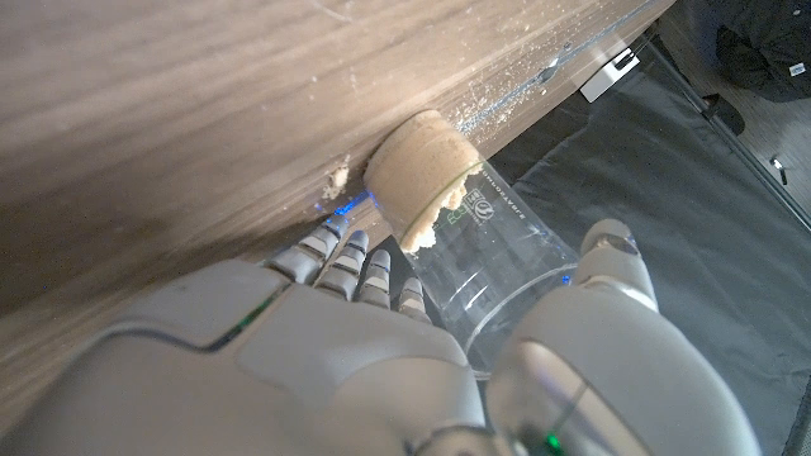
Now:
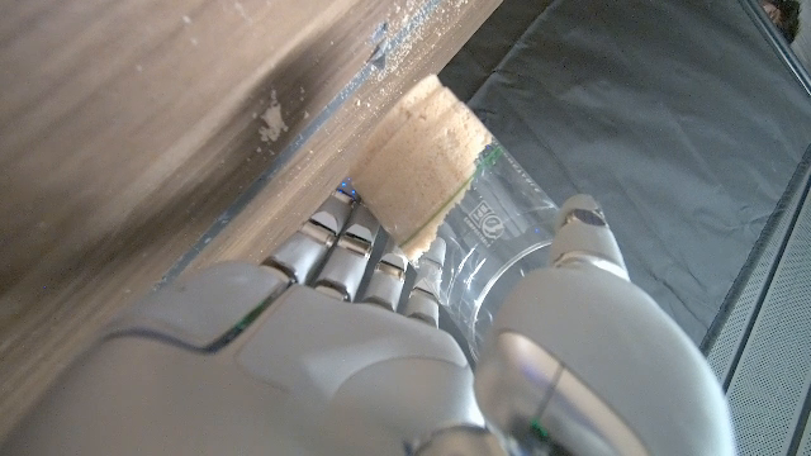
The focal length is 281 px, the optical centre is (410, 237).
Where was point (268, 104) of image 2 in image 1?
[339, 166]
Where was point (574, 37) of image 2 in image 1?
[592, 164]
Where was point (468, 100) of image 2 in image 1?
hidden
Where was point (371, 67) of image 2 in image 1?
hidden
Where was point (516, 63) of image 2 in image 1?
[539, 177]
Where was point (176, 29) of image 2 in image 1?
[303, 85]
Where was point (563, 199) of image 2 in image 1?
hidden
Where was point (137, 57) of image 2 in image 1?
[267, 99]
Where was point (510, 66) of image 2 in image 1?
[533, 179]
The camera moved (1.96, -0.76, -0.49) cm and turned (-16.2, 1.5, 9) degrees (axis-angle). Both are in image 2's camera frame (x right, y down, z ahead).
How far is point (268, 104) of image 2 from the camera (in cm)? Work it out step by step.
Match in image 1: (339, 166)
Lens distortion: small, but non-square pixels can throw off triangulation
Depth ~ 13.2 cm
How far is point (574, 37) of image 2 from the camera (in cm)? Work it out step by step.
Match in image 1: (592, 164)
Lens distortion: small, but non-square pixels can throw off triangulation
Depth ~ 60.8 cm
